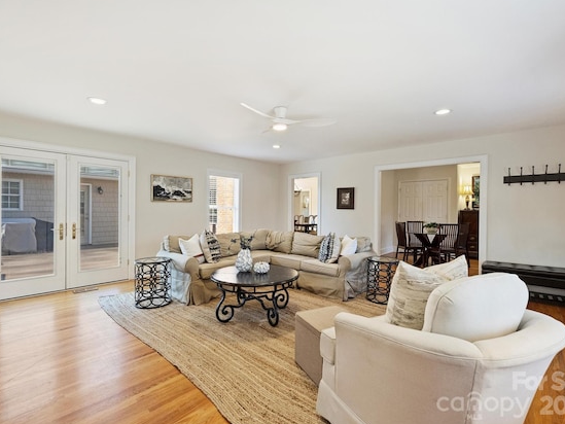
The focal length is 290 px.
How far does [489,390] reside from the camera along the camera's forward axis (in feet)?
3.39

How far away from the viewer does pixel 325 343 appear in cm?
166

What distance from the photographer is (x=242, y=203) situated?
673cm

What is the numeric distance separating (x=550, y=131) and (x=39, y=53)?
5800 mm

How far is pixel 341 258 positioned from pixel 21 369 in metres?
3.32

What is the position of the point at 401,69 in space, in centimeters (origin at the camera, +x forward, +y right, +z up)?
(239, 99, 117)

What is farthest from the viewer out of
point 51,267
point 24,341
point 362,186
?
point 362,186

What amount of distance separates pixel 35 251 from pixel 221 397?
3.77 metres

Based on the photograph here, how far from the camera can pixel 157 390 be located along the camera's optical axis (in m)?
2.01

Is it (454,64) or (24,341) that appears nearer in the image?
(454,64)

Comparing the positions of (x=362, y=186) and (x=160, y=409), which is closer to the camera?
(x=160, y=409)

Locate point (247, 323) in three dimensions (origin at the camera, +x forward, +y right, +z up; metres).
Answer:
(3.11, -0.37, -1.18)

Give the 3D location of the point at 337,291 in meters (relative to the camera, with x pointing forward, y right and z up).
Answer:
(3.97, 0.75, -1.09)

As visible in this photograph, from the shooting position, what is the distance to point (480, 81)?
102 inches

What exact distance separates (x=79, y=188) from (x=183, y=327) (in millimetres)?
2910

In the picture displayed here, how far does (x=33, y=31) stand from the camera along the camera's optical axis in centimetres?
199

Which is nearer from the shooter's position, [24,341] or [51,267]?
[24,341]

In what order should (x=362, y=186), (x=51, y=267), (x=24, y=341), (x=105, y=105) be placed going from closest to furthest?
1. (x=24, y=341)
2. (x=105, y=105)
3. (x=51, y=267)
4. (x=362, y=186)

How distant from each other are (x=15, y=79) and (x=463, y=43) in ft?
12.4

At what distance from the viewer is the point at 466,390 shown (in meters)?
1.03

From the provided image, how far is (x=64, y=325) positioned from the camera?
3077mm

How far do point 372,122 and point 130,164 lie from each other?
3.88 metres

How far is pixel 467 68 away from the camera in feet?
7.70
